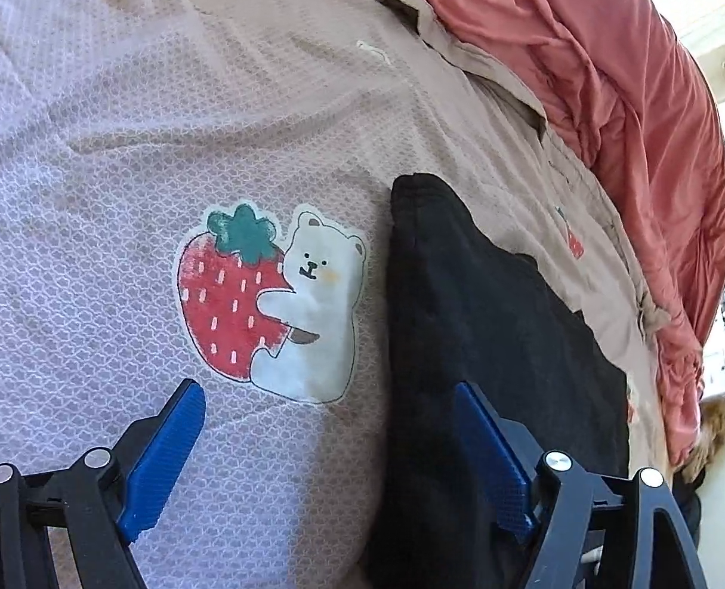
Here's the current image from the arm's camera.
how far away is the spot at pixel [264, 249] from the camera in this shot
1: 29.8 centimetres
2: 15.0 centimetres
2

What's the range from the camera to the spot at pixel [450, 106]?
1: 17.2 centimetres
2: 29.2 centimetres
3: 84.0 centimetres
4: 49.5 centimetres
2

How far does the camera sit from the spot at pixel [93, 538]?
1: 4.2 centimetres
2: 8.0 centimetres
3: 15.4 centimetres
1

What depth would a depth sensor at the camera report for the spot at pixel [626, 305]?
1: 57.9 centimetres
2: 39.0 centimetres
1

